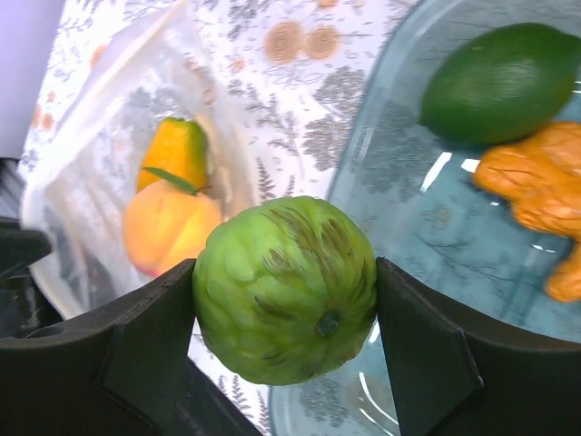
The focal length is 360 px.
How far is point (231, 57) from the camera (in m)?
0.36
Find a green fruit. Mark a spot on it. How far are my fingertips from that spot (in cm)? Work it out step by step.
Where the fingertips would meet: pixel (287, 268), depth ≈ 14.9 cm
Green fruit: pixel (285, 272), depth ≈ 11.0 cm
Forward = object depth - fingertip depth = 11.0 - 14.9 = -3.9 cm
Right of the fingertips ≈ 0.0 cm
Down from the fingertips ≈ -0.4 cm
Straight-line distance = √(forward² + right² + down²) = √((-3.9)² + 0.0² + (-0.4)²) = 3.9 cm
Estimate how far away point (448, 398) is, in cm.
7.8
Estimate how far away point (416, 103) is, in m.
0.28
